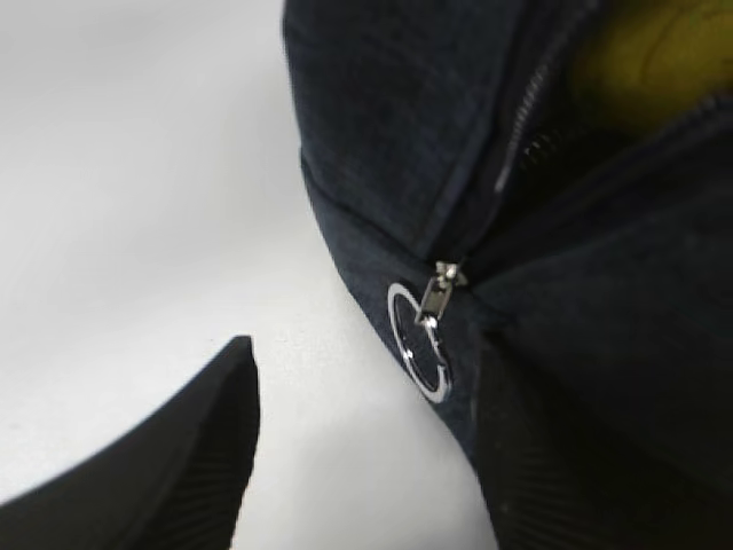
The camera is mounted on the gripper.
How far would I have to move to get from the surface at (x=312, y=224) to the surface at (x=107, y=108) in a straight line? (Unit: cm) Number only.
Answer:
10.5
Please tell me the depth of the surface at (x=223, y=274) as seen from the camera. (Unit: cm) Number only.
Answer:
21.2
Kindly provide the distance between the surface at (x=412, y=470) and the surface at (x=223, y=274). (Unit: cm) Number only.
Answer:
9.8
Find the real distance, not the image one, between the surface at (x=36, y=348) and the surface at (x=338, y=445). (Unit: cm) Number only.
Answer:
11.5
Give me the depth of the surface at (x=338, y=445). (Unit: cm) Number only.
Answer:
19.2
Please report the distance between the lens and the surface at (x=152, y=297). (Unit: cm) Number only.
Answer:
21.0
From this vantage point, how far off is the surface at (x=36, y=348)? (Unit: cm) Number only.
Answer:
20.4
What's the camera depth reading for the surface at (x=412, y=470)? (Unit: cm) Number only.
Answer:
19.0
